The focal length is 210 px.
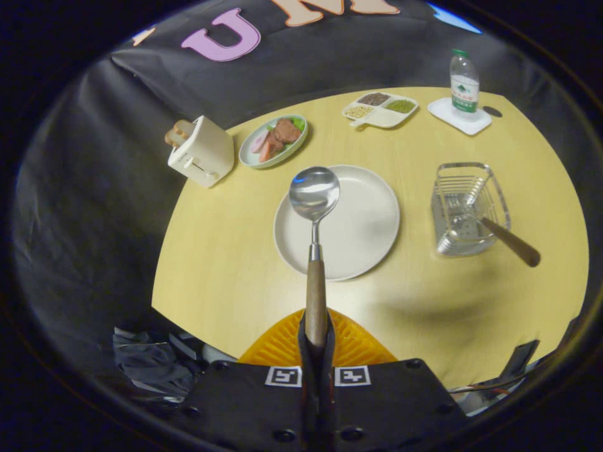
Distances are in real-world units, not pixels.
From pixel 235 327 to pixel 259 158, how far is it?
45.3cm

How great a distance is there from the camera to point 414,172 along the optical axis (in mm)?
308

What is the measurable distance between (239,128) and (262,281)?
68.7cm

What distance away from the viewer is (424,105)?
36.0cm

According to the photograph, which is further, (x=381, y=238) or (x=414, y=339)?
(x=381, y=238)

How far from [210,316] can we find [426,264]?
0.413m

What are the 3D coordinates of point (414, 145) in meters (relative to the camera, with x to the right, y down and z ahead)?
(0.217, -0.186, 0.330)

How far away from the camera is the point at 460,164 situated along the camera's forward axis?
0.178 m

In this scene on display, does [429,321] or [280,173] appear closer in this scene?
[429,321]

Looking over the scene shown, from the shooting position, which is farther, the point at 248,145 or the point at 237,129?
the point at 237,129

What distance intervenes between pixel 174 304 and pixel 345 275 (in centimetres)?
45.3

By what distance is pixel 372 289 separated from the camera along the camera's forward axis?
26.2 centimetres

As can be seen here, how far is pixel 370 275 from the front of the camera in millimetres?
273

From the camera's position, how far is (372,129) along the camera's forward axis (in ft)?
1.296

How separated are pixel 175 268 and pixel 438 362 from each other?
62.2 cm

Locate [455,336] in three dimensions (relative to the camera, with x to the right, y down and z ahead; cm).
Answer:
(20.1, 16.6, 17.5)

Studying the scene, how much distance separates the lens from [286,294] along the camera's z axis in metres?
0.315

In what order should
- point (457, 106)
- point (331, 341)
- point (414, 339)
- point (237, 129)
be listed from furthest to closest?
point (237, 129), point (457, 106), point (414, 339), point (331, 341)

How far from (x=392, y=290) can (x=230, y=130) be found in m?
0.866

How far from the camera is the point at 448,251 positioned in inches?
8.21

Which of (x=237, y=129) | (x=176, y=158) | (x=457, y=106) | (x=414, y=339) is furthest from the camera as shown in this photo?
(x=237, y=129)

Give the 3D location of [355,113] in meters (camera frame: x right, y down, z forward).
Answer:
(0.126, -0.319, 0.423)

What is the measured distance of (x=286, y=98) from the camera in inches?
25.12
